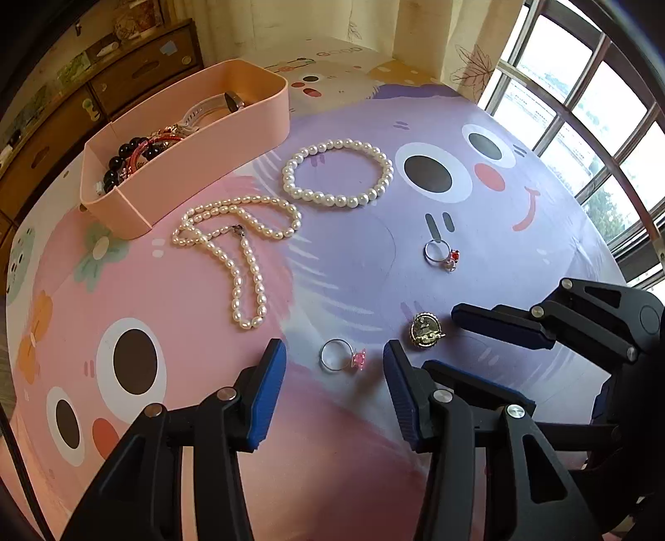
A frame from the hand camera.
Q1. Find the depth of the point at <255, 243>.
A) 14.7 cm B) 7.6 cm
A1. A

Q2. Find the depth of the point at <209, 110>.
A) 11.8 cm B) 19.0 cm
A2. B

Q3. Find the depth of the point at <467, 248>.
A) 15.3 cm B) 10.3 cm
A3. A

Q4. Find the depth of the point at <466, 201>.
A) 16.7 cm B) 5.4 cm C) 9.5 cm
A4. A

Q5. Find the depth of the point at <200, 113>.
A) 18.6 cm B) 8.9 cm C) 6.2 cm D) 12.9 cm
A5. A

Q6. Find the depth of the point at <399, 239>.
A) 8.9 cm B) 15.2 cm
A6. B

